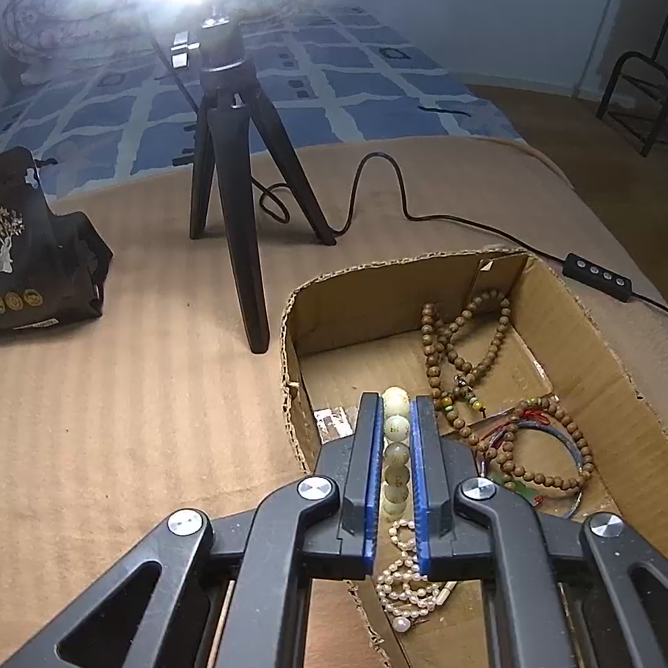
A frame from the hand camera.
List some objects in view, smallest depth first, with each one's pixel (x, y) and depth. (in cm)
1. white pearl necklace: [407, 595], 17.0 cm
2. black tripod ring light: [233, 96], 19.6 cm
3. black inline cable controller: [618, 286], 33.8 cm

